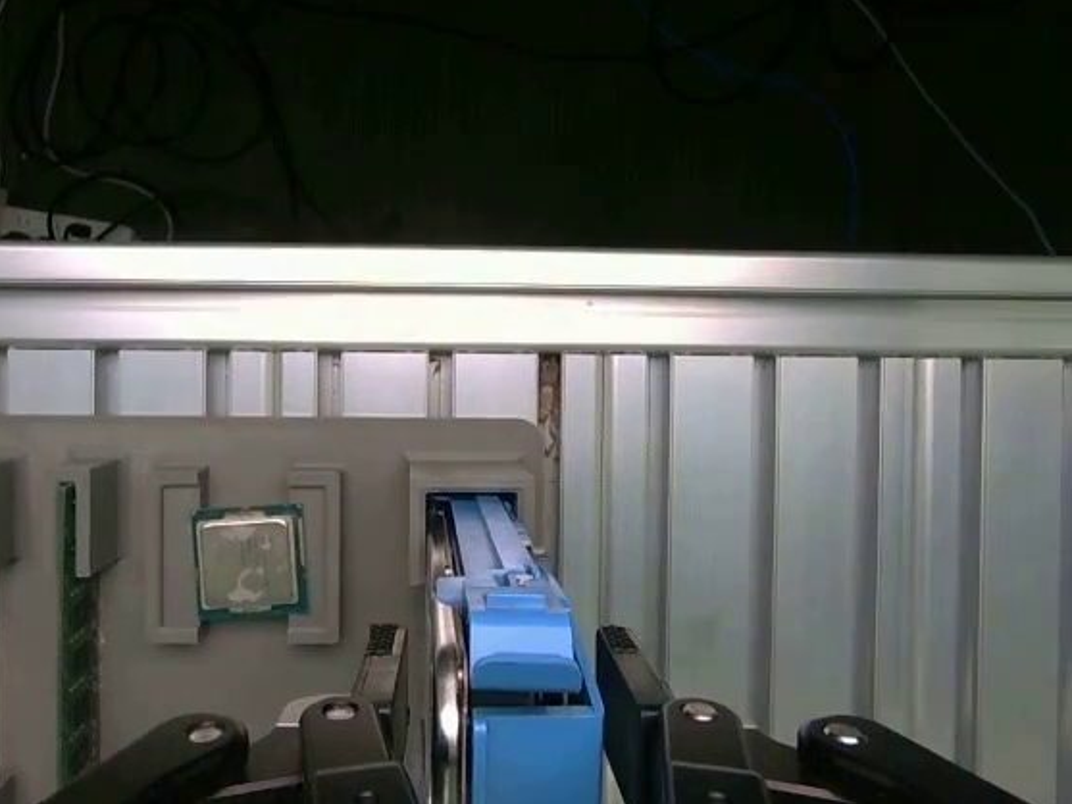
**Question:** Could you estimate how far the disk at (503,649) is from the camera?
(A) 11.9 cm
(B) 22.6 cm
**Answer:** A

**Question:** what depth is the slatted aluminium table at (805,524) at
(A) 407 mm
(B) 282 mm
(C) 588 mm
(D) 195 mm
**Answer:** B

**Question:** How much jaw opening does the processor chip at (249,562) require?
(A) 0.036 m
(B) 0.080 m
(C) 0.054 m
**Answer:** A

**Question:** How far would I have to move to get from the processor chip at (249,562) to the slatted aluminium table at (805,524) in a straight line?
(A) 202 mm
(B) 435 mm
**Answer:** A

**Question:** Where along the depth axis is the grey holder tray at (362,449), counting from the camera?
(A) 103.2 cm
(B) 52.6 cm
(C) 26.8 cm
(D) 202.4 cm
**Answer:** C

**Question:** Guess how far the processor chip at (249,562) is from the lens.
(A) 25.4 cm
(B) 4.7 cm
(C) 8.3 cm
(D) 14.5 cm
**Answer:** A

